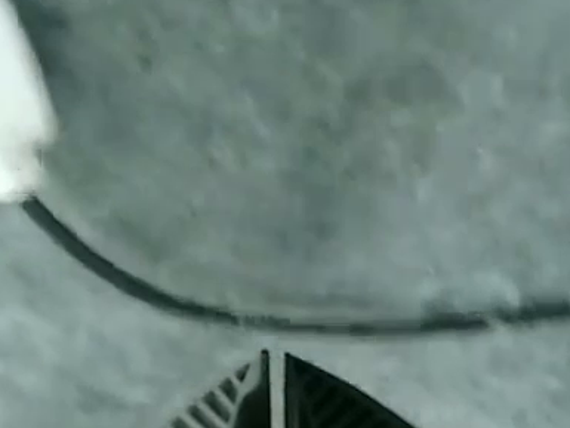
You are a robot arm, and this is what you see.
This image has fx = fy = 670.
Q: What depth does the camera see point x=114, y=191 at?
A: 0.135 meters
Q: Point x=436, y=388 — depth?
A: 0.146 meters
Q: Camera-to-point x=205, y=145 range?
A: 0.132 meters
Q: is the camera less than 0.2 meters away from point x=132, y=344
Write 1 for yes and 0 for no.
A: 1
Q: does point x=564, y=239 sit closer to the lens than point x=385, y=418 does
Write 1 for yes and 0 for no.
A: 0
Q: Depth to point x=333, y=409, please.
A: 0.105 meters
